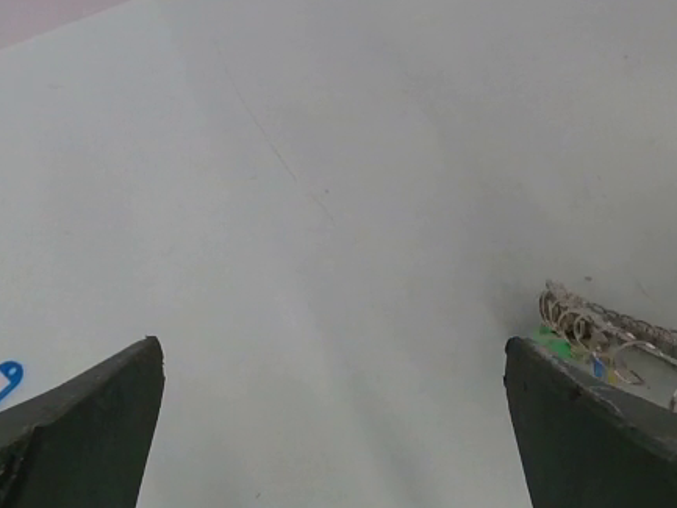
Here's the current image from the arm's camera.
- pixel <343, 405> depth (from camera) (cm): 38.2
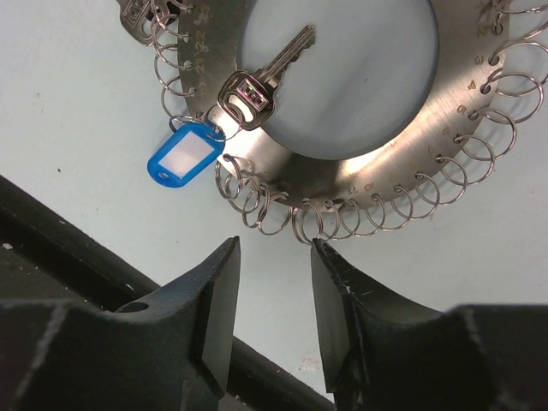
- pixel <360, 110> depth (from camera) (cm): 15.9
